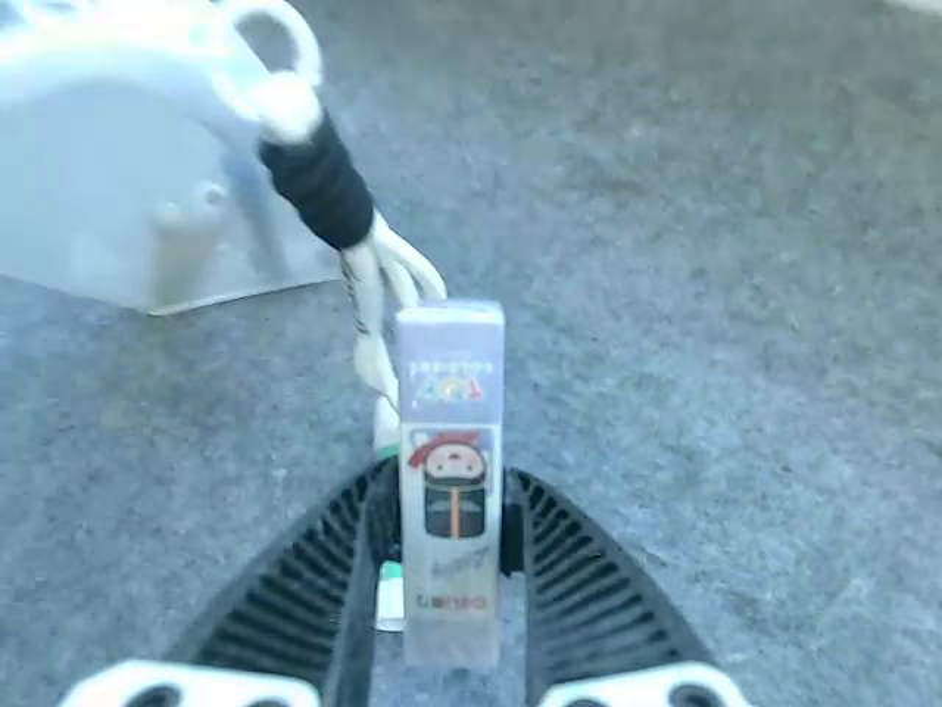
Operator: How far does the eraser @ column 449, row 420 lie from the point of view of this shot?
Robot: Roughly 109 mm from the viewpoint.
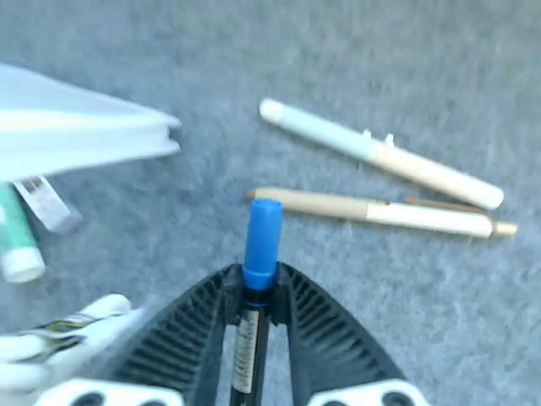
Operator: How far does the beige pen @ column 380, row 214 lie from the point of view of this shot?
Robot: Roughly 207 mm from the viewpoint.
